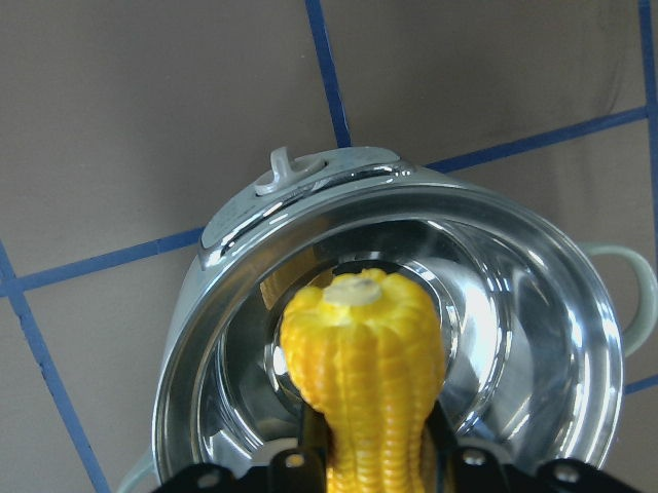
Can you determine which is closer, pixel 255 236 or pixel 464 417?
pixel 255 236

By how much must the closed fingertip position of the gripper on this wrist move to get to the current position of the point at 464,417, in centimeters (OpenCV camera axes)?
(7.5, 5.6, 15.4)

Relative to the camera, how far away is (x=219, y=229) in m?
0.24

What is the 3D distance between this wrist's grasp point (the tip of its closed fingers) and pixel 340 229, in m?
0.08

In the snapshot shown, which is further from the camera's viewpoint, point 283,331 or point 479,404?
point 479,404

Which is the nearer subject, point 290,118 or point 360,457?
point 360,457

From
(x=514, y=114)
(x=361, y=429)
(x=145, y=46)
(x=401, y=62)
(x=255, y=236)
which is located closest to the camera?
(x=361, y=429)

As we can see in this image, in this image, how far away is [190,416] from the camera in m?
0.23

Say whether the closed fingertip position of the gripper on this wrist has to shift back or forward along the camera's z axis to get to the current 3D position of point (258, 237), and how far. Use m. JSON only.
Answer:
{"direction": "forward", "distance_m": 0.046}

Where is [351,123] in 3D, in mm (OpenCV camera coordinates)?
(12, -85, 329)

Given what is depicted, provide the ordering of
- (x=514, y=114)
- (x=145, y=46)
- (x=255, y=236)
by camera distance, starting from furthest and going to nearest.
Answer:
(x=514, y=114), (x=145, y=46), (x=255, y=236)

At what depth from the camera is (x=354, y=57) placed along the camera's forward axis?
320 millimetres

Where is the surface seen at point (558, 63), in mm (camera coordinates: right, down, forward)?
(164, -133, 345)

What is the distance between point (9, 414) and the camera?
33.4cm

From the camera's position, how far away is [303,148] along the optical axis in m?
0.33

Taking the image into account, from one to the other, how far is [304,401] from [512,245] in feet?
0.47

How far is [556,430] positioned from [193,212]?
263 millimetres

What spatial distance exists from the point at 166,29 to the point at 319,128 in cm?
11.4

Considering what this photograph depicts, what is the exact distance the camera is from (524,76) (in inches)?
13.51

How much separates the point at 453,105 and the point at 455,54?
1.33 inches

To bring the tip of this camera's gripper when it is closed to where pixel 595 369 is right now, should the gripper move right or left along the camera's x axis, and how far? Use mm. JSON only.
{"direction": "right", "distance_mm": 128}

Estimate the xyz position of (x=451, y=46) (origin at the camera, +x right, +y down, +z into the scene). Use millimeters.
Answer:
(82, -138, 330)

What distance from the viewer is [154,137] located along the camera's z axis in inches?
12.20

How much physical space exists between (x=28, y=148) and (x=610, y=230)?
0.43 meters

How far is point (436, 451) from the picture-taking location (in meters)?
0.12

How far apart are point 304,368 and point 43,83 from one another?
10.77 inches

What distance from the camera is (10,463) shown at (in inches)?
13.46
